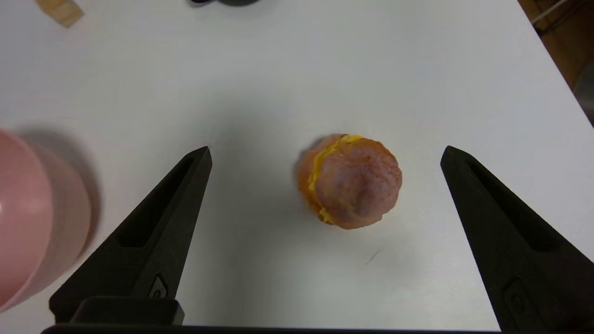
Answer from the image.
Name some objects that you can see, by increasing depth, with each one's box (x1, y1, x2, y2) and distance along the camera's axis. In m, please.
black object: [44, 147, 594, 334]; 0.068 m
small brown sandwich toy: [298, 135, 402, 230]; 0.205 m
pink cup: [0, 130, 90, 312]; 0.299 m

